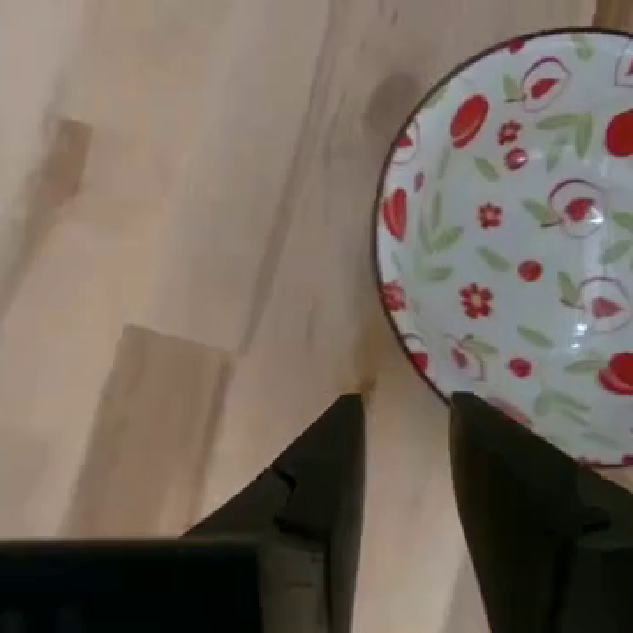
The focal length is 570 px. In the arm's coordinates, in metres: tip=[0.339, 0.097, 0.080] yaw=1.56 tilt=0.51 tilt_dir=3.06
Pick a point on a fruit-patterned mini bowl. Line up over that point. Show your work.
Fruit-patterned mini bowl: pixel (591, 235)
Spot straight below the gripper: (378, 411)
Gap right in the picture ≈ 0.075 m
Gap up in the picture ≈ 0.063 m
Picture right, in the arm's axes = (cos(yaw), sin(yaw)) = (cos(1.56), sin(1.56)) = (0.011, 1.000)
Picture up, in the arm's axes = (-sin(yaw), cos(yaw)) = (-1.000, 0.011)
Move = gap right × picture right + gap up × picture up = 0.075 × (0.011, 1.000) + 0.063 × (-1.000, 0.011) = (-0.062, 0.076) m
Goal = tip + move = (0.339, 0.097) + (-0.062, 0.076) = (0.277, 0.173) m
Length of the move = √((-0.062)² + 0.076²) = 0.098 m
Already lined up (within 0.02 m)? 0.098 ≥ 0.02, so no
